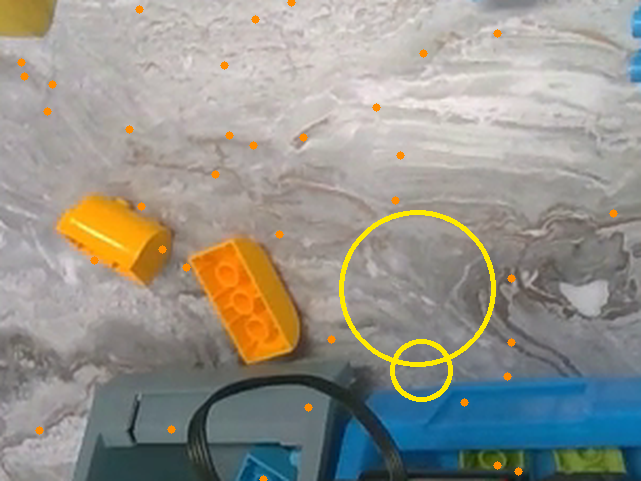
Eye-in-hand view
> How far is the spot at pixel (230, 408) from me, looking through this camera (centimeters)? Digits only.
41.2
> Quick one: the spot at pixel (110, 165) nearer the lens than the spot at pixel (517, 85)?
no
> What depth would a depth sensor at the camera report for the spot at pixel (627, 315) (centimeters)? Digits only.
35.6
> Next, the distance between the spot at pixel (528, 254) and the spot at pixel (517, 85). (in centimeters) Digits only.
7.5
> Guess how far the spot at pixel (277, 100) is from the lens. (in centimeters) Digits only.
39.7
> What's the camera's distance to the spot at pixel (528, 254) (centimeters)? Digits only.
36.7
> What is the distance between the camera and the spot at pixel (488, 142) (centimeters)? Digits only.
35.8
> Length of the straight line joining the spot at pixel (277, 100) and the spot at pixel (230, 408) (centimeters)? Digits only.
15.1
